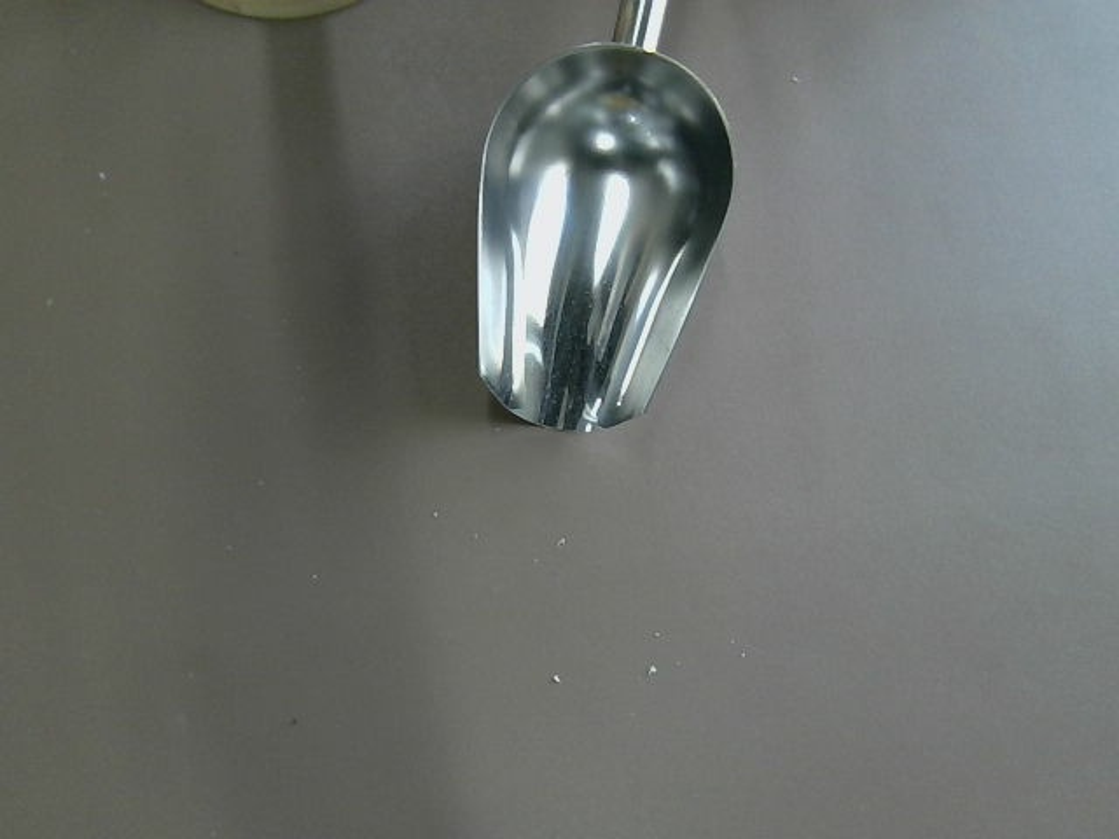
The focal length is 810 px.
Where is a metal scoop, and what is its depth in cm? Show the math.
Position in the image: (604, 254)
Opposite edges: (605, 42), (605, 427)
Size in the image = 427 - 42 = 385 px
Physical size ≈ 14.7 cm
Depth = focal length * physical size / size in the image = 810 * 14.7 / 385 = 30.9 cm
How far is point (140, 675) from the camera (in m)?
0.322
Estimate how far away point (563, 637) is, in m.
0.332
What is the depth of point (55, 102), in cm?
34.1
